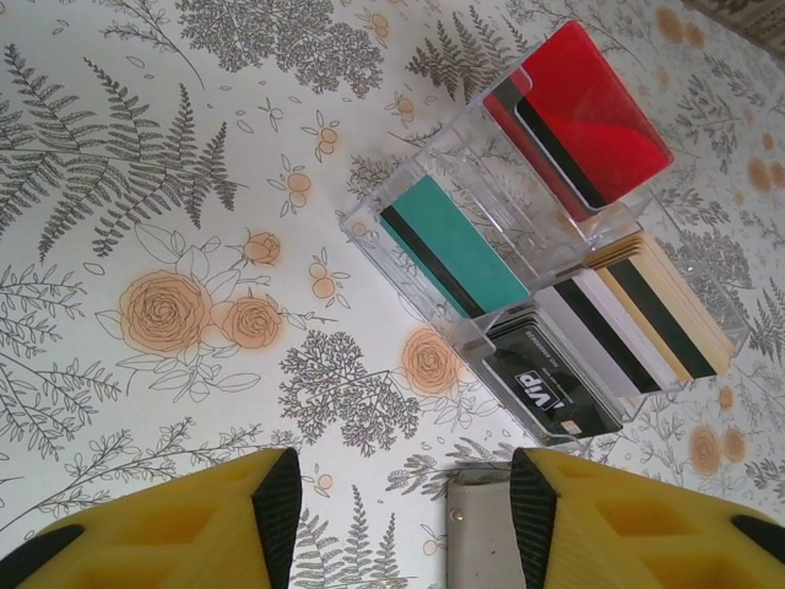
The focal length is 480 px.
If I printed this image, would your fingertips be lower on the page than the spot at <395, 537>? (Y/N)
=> N
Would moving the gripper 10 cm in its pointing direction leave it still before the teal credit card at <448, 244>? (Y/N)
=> Y
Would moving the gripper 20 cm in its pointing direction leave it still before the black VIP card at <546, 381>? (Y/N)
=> N
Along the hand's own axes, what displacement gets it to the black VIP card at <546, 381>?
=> right 8.4 cm / down 9.3 cm / forward 15.7 cm
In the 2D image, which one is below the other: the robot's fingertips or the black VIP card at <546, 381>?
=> the robot's fingertips
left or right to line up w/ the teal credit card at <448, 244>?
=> right
